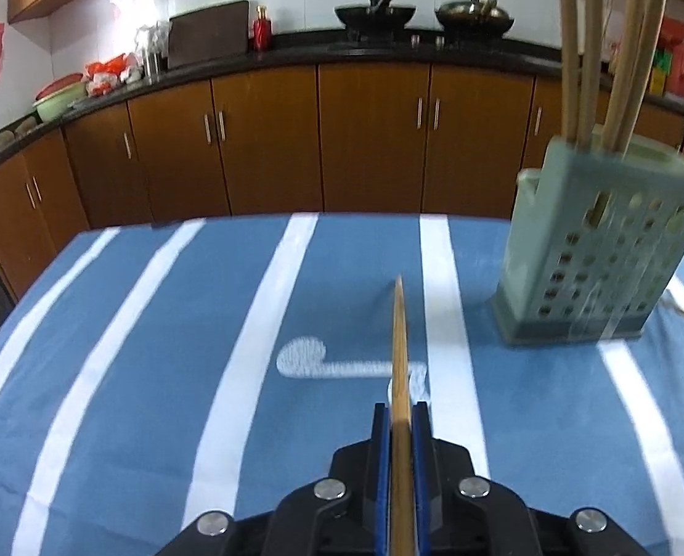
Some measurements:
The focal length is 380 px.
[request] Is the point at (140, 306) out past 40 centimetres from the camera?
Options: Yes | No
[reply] No
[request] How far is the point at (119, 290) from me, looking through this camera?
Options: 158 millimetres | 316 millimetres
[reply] 316 millimetres
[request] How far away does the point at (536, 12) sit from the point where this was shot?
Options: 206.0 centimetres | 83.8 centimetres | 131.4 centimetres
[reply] 131.4 centimetres
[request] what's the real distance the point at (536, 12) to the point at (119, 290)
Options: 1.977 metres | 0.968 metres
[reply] 1.977 metres
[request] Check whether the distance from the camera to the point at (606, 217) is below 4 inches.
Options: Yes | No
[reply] No
